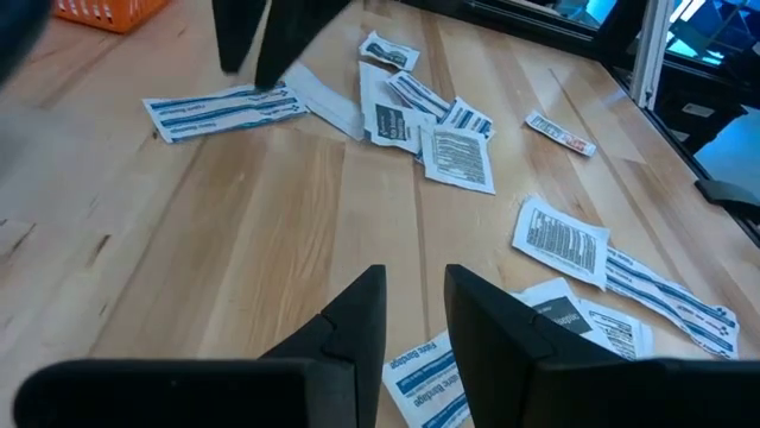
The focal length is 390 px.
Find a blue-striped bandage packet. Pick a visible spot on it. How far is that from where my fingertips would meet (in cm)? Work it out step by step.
Where the fingertips would meet: at (418, 285), depth: about 11.0 cm
Blue-striped bandage packet: at (241, 107), depth: about 23.6 cm
Ahead = object depth - fingertip depth = 23.6 - 11.0 = 12.6 cm
Right of the fingertips: about -9.7 cm
Down from the fingertips: about -8.7 cm
Total distance = sqrt(ahead^2 + right^2 + down^2) = sqrt(12.6^2 + (-9.7)^2 + (-8.7)^2) = 18.1 cm
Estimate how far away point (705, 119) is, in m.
0.541
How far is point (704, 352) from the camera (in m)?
0.200
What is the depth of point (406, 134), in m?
0.258
